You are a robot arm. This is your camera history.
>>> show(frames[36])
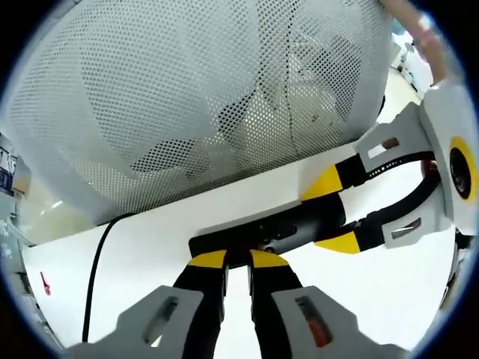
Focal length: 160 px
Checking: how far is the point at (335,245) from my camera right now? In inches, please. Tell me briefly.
The estimated depth of the point at (335,245) from the camera is 4.4 inches.
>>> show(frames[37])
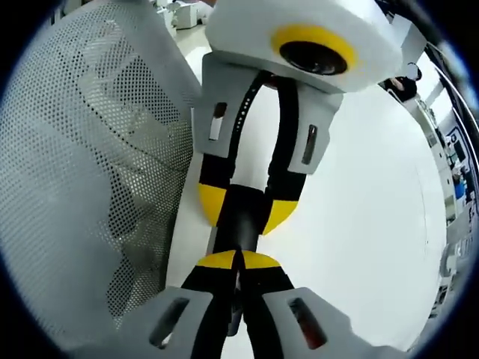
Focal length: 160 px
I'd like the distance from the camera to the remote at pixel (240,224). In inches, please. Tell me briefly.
From where the picture was taken, the remote at pixel (240,224) is about 5.2 inches away.
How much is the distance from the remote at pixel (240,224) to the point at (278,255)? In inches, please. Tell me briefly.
Going straight from the remote at pixel (240,224) to the point at (278,255) covers 2.2 inches.
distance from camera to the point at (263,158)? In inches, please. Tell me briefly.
Seen from the camera, the point at (263,158) lies at a depth of 7.2 inches.
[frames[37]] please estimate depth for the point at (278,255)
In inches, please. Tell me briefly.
The point at (278,255) lies at roughly 5.7 inches from the camera.
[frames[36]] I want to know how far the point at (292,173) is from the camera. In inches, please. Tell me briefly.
The point at (292,173) is at a depth of 6.2 inches.
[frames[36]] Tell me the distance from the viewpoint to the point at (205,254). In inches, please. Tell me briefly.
The point at (205,254) appears at a camera distance of 3.9 inches.
